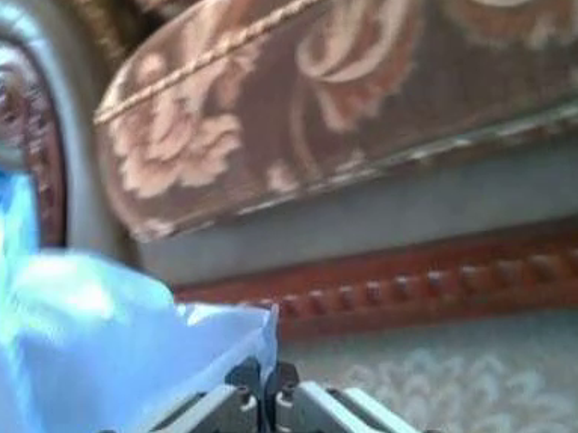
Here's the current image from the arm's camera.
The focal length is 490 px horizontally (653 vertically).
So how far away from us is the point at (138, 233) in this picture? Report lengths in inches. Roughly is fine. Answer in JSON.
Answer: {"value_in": 27}
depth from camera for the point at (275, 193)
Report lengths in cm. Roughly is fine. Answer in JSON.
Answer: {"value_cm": 60}
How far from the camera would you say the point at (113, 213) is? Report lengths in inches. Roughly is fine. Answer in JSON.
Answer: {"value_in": 30}
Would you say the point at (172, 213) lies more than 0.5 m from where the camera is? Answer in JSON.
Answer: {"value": true}
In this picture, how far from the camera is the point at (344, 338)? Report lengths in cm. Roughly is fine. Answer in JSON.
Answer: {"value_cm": 83}
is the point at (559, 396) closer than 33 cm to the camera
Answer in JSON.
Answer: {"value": false}
